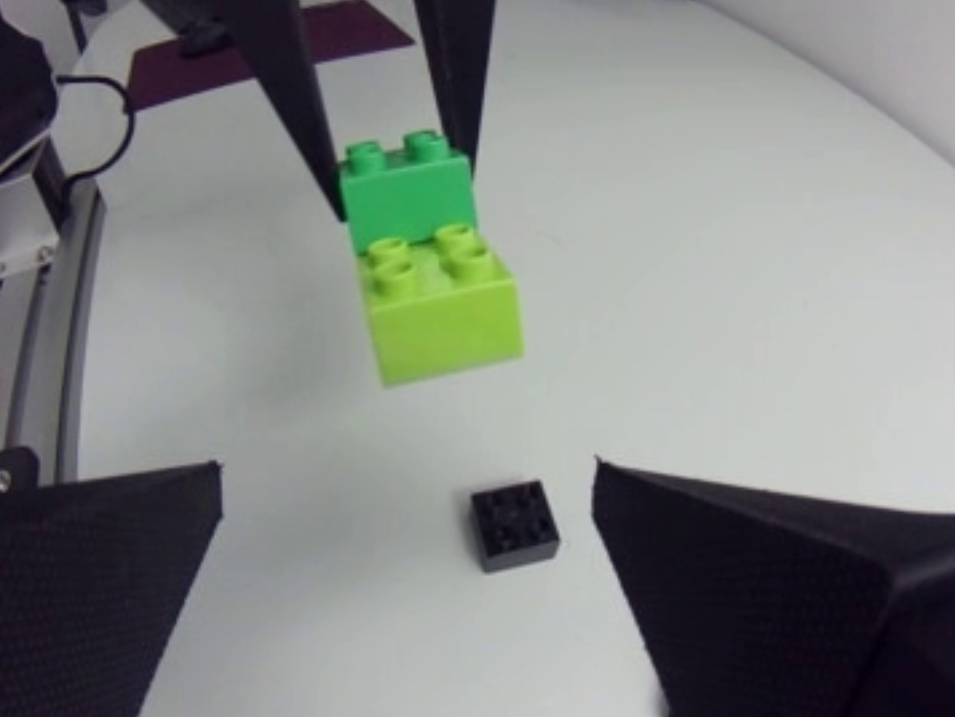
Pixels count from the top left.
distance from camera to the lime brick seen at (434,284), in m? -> 0.129
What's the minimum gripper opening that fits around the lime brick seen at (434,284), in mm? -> 32
